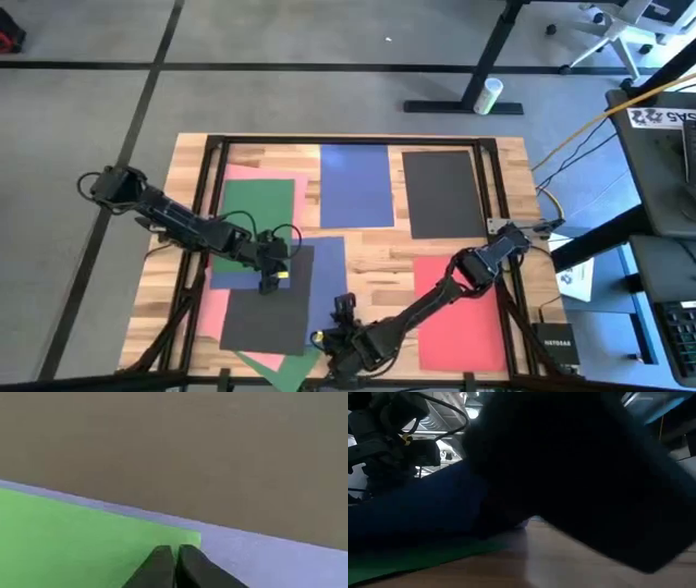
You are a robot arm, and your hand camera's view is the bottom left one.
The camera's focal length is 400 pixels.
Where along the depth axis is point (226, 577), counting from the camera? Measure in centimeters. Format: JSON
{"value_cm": 8.5}
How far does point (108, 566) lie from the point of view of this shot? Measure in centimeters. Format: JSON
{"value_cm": 10.6}
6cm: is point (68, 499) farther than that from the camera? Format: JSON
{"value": true}
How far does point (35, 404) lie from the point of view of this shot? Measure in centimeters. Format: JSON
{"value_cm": 10.7}
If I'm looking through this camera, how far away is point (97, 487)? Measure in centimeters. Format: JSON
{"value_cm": 10.8}
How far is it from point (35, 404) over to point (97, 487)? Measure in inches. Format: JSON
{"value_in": 1.1}
